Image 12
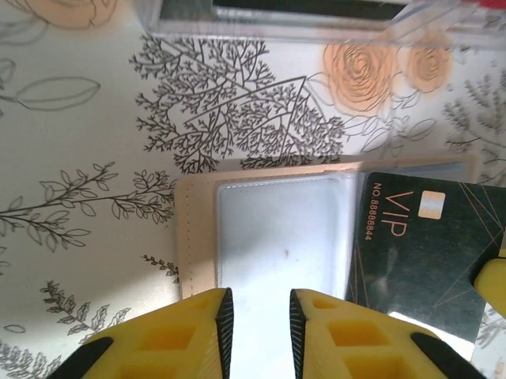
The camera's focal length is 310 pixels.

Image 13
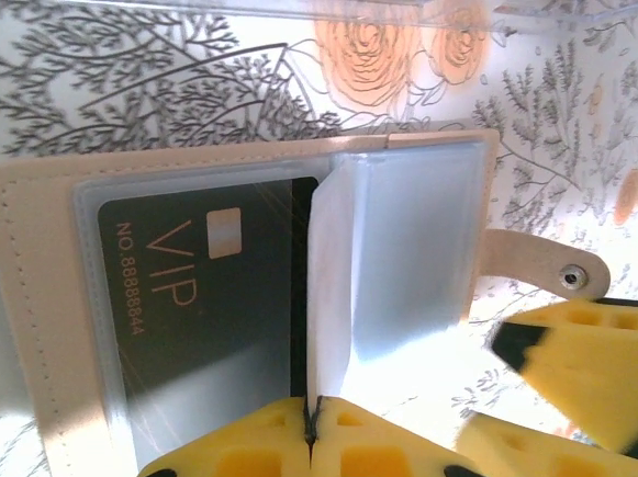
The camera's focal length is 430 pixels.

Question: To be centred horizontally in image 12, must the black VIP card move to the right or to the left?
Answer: Left.

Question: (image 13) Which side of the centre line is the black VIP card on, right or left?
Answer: Left.

